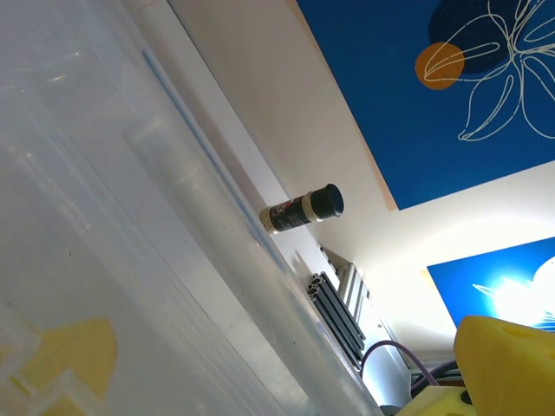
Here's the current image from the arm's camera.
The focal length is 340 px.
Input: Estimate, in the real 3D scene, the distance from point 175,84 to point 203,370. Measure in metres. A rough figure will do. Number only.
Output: 0.31
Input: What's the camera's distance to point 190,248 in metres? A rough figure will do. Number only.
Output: 0.34
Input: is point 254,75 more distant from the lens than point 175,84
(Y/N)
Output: Y.
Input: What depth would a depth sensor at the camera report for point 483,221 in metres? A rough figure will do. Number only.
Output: 0.55
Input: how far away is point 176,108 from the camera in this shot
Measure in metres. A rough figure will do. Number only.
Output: 0.39
